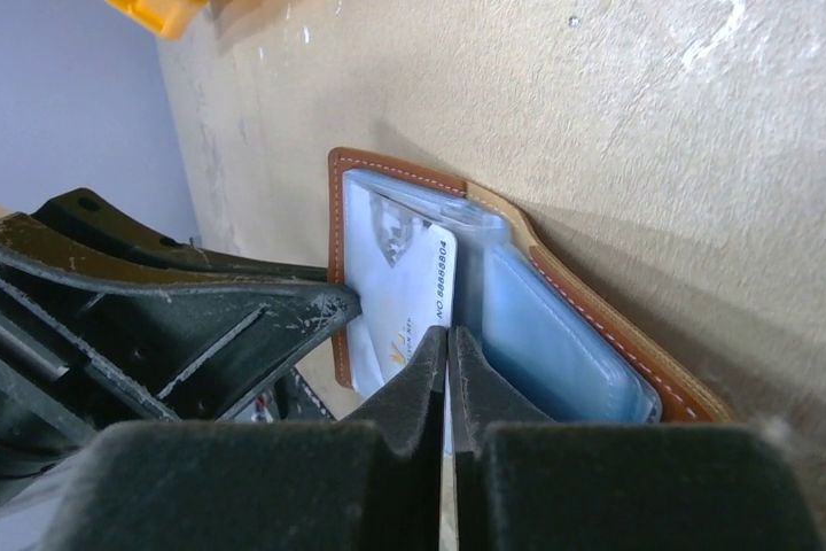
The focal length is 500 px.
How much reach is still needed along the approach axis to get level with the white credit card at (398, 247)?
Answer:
Depth-wise, along the approach, the white credit card at (398, 247) lies in front of the fingers by 1.0 inches.
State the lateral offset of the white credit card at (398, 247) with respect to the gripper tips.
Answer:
Seen from the wrist camera, the white credit card at (398, 247) is offset from the fingertips by 0.6 inches left.
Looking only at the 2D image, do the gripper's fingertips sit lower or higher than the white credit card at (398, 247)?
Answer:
In the 2D image, the gripper's fingertips appear lower than the white credit card at (398, 247).
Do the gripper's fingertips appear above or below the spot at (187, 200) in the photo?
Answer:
In the photo, the gripper's fingertips are below the spot at (187, 200).
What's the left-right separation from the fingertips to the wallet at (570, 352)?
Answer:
The left/right gap between the gripper fingers and the wallet at (570, 352) measures 1.1 inches right.
